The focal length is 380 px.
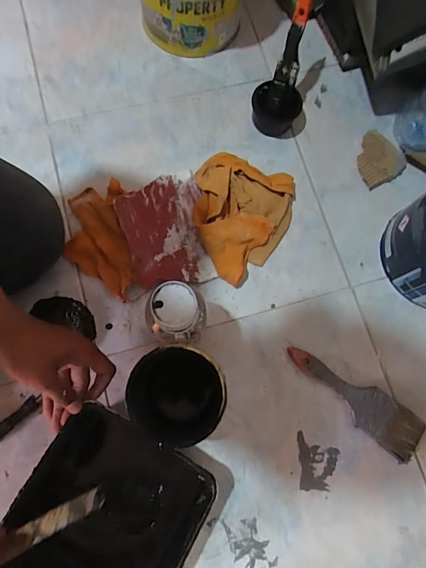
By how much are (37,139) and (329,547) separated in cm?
74.2

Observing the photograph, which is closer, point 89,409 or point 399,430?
point 89,409

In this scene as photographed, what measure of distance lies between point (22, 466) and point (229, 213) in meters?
0.457

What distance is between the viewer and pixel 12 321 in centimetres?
39.6

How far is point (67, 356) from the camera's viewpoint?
1.420 feet

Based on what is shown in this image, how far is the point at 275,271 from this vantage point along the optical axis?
591 mm

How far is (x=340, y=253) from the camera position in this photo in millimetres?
599

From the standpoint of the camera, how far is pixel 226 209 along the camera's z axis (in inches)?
22.68

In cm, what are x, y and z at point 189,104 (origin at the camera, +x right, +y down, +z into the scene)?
(-4.1, -30.9, 64.9)

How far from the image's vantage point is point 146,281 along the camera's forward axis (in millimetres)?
557

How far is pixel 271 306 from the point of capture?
1.886 feet

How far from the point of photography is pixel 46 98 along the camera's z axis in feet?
2.145

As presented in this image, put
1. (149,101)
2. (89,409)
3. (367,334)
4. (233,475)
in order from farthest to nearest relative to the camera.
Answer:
1. (149,101)
2. (367,334)
3. (233,475)
4. (89,409)

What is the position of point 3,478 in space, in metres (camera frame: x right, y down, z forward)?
(-0.280, 0.260, 0.505)

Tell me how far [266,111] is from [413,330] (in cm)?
41.8

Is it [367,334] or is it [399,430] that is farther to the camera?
[367,334]

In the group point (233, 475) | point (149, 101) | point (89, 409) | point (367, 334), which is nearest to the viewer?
point (89, 409)

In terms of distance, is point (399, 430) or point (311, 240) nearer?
point (399, 430)

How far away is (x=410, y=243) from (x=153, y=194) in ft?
1.234

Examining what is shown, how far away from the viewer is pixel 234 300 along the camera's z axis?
0.573 m

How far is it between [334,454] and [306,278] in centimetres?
25.5

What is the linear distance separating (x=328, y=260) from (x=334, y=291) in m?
0.051

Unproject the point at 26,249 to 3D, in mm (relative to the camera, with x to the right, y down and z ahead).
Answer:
(-230, -43, 466)
